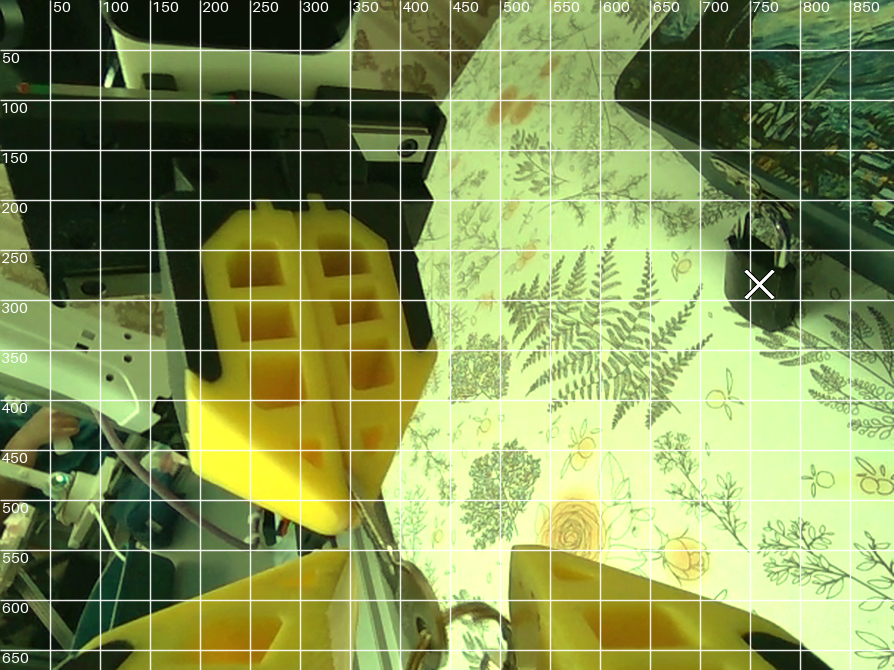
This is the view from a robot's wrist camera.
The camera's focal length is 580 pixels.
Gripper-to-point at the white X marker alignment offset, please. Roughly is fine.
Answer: Right 13 centimeters; up 0 centimeters.
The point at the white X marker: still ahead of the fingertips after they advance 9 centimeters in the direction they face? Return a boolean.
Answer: True
